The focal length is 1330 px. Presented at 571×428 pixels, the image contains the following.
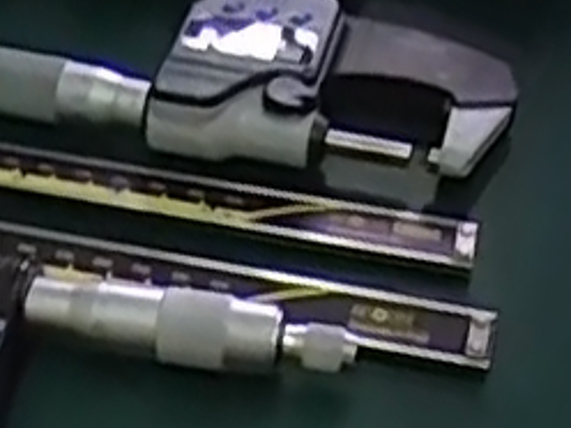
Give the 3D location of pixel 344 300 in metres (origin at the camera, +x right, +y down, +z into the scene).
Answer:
(0.014, 0.021, 0.322)

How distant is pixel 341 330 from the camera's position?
0.307 m

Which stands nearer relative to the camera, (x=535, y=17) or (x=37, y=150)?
(x=37, y=150)

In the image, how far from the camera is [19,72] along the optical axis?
352 mm

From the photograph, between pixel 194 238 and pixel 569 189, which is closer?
pixel 194 238

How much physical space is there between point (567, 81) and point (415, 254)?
0.377 feet

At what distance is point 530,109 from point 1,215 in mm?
171

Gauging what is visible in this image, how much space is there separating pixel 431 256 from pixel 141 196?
0.245 feet

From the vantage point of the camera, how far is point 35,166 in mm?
346

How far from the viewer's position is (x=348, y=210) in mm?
341

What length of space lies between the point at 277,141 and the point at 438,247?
49mm

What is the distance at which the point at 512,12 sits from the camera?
0.404 meters

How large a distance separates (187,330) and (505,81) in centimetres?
11.7

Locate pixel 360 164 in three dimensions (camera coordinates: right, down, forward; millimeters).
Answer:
(19, -13, 349)

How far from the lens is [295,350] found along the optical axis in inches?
11.95

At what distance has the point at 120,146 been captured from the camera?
34.9 cm

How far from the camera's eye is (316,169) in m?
0.352

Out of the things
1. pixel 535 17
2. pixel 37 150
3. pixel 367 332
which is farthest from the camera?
pixel 535 17

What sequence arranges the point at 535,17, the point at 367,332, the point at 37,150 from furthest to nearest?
the point at 535,17, the point at 37,150, the point at 367,332

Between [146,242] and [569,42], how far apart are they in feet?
0.530

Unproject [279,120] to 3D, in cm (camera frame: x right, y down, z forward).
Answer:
(-0.2, -2.4, 34.3)

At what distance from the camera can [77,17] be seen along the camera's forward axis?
401 millimetres
